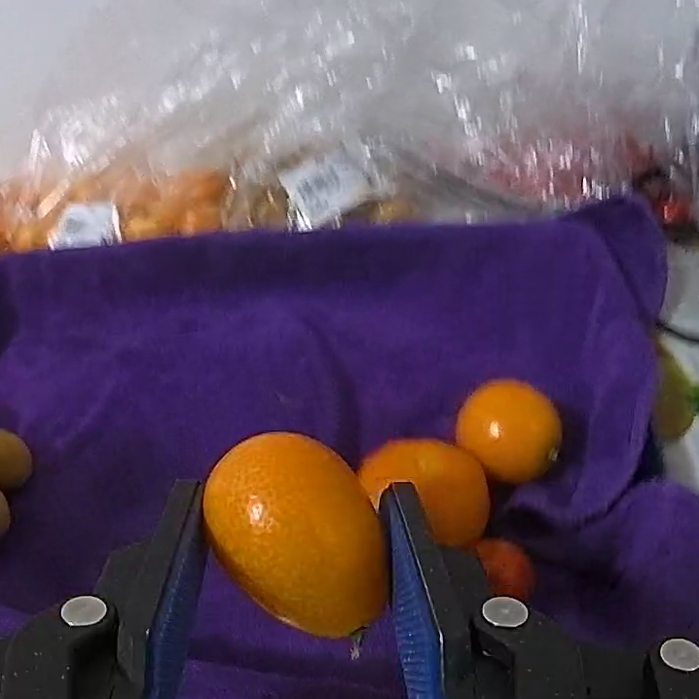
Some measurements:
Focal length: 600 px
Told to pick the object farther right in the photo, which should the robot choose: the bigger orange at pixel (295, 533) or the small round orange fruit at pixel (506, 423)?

The small round orange fruit.

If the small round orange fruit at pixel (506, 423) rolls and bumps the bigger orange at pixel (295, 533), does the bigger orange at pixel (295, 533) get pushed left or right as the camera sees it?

Left.

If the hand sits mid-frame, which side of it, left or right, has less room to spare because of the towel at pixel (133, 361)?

Left.

